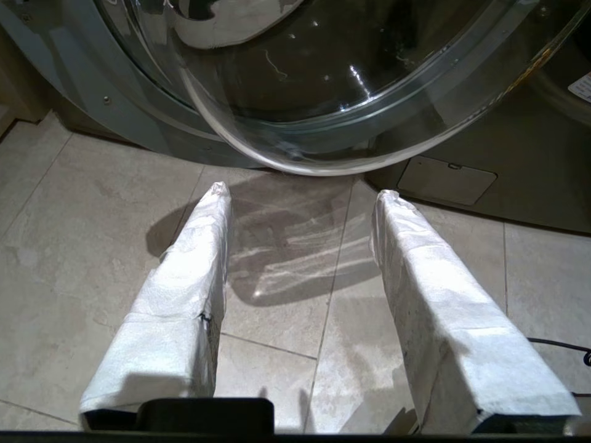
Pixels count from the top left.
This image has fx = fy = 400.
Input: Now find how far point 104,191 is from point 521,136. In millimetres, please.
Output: I get 799 mm.
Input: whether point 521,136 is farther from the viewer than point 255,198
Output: No
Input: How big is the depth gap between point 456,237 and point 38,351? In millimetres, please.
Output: Roughly 187 mm.
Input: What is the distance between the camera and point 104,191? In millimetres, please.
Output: 834 mm, roughly.
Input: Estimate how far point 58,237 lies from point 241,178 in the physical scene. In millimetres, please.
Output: Roughly 396 mm in a straight line.
